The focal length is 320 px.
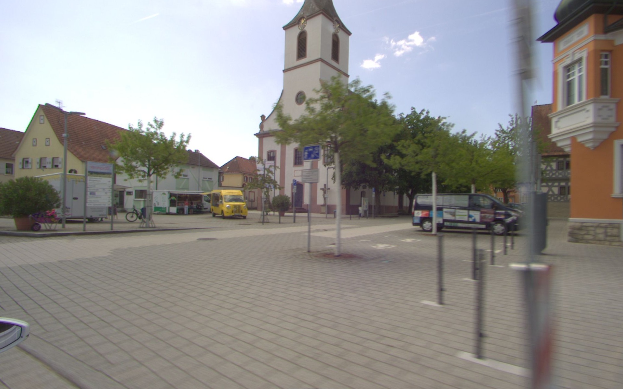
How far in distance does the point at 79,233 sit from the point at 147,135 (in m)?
4.86

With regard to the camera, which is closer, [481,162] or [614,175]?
[614,175]

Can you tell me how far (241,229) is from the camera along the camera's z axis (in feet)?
55.9

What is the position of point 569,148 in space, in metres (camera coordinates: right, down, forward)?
(10.47, -2.03, 12.97)

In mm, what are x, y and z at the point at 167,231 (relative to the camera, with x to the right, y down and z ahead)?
(-6935, 1423, 15265)

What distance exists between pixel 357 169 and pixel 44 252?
3034 centimetres

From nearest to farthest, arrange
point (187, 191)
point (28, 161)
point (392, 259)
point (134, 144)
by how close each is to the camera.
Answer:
point (392, 259) < point (134, 144) < point (187, 191) < point (28, 161)

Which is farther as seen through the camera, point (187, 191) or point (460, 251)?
point (187, 191)

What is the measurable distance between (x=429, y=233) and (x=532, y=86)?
51.3 ft

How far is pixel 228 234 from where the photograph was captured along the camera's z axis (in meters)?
14.5

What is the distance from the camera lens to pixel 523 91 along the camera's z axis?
2042mm

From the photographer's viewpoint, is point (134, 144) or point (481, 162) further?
point (481, 162)

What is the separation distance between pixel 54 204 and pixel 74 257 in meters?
6.49

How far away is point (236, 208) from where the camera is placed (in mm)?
26702

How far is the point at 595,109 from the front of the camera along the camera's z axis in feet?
37.9

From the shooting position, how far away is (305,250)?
33.6 feet

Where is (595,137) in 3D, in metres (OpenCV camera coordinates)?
(10.41, -2.22, 11.69)

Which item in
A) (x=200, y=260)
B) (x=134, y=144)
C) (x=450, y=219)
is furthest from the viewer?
(x=450, y=219)

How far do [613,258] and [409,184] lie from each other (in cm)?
3284

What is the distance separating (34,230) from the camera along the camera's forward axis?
12447mm

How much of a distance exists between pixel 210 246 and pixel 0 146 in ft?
182

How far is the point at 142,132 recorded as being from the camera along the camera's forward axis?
14722mm

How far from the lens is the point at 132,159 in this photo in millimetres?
15077
